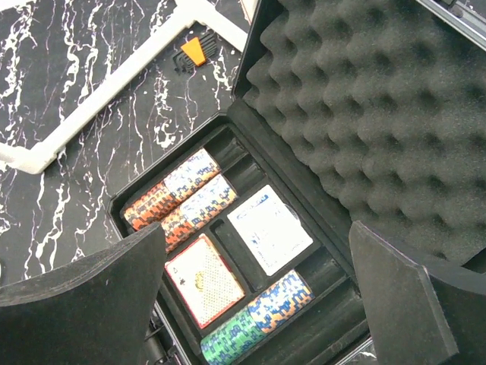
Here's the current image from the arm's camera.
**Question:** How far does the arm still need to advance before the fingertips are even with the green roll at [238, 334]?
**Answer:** The green roll at [238, 334]: 23mm.

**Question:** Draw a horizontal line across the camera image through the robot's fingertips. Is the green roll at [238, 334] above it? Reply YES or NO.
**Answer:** NO.

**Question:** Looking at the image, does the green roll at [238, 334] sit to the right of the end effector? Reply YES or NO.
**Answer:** NO

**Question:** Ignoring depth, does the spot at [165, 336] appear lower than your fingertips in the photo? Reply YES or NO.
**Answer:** YES.

